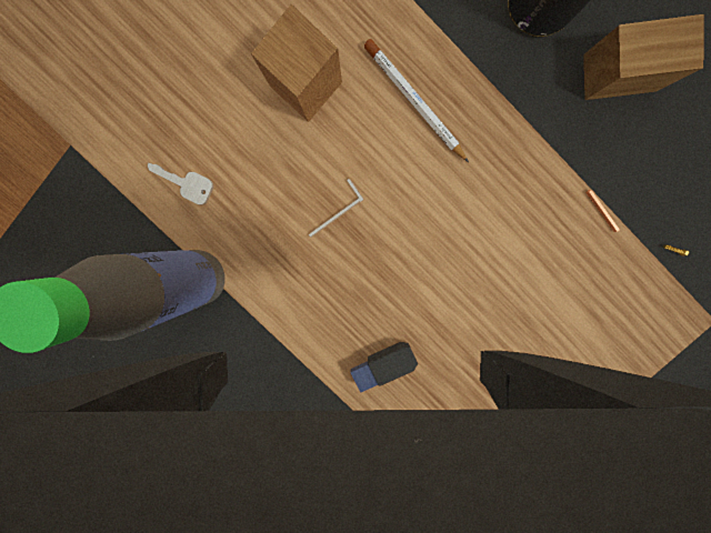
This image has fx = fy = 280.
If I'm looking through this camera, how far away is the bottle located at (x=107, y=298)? 13.6 centimetres
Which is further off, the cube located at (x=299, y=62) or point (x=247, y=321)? point (x=247, y=321)
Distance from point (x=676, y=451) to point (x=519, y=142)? 24.2 centimetres
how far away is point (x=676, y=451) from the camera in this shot 3.4 centimetres
